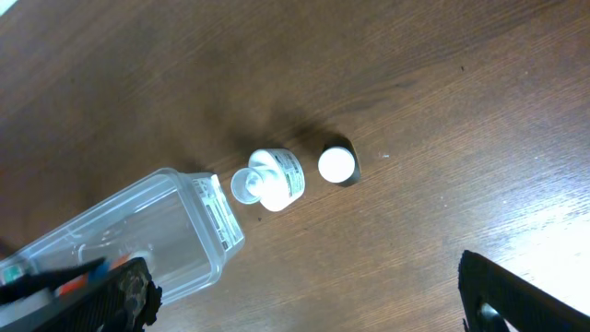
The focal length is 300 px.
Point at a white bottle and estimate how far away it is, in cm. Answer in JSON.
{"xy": [269, 183], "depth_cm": 27.3}
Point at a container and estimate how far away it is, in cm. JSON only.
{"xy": [164, 221], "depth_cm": 42.9}
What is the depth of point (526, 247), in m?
0.317
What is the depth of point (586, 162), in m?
0.298
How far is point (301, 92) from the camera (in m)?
0.368
